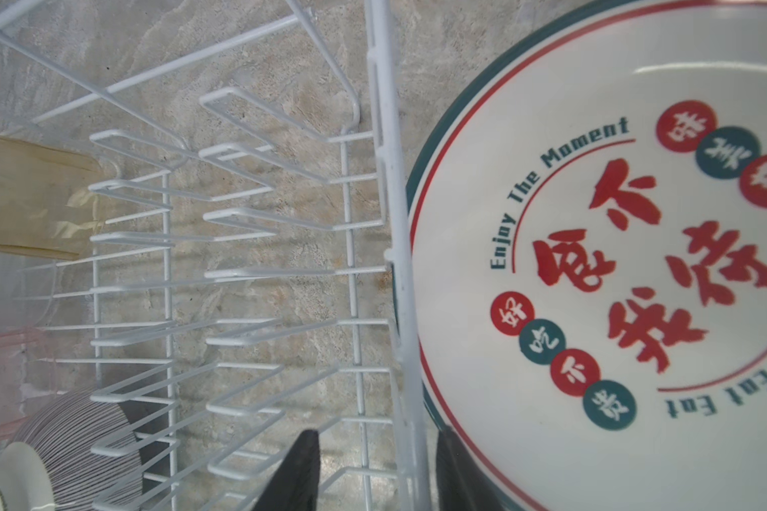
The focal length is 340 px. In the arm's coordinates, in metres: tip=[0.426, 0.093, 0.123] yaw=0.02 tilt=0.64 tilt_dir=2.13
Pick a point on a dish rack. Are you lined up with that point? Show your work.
Dish rack: pixel (263, 385)
Where the gripper would land if it went straight down: (421, 387)
Offset right in the image ≈ -0.124 m
Offset up in the image ≈ -0.024 m
Image right, in the arm's axes = (cos(yaw), sin(yaw)) = (cos(0.02), sin(0.02)) = (1.000, 0.020)
Image up, in the arm's axes = (-sin(yaw), cos(yaw)) = (-0.020, 1.000)
Move = offset right · image right + offset up · image up = -0.124 · (1.000, 0.020) + (-0.024) · (-0.020, 1.000) = (-0.124, -0.026) m
Target = tip + move = (0.426, 0.093) + (-0.124, -0.026) = (0.302, 0.067) m
Distance to move = √((-0.124)² + (-0.026)²) = 0.127 m
Lined up (within 0.02 m)? 0.127 ≥ 0.02, so no
